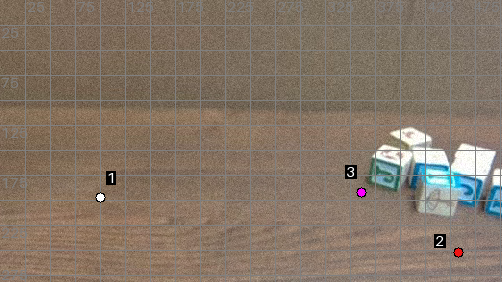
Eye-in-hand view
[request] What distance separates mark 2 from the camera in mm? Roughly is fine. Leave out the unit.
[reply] 370
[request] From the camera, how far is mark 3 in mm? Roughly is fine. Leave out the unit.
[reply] 444
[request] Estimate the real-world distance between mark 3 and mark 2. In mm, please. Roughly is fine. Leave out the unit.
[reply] 101
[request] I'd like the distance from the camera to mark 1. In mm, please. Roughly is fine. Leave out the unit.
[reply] 427
